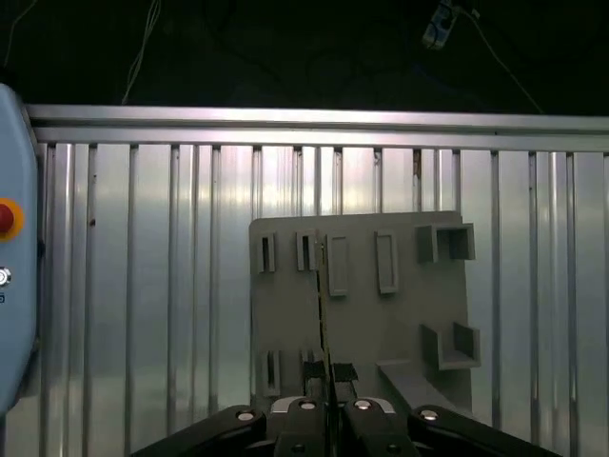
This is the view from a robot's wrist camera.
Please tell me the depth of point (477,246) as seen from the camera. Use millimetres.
~374 millimetres.
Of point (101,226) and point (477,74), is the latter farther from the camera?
Yep.
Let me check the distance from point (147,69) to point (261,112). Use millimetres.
~1025 millimetres.
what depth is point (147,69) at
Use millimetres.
~1194 millimetres.
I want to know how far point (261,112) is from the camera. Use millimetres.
~370 millimetres.
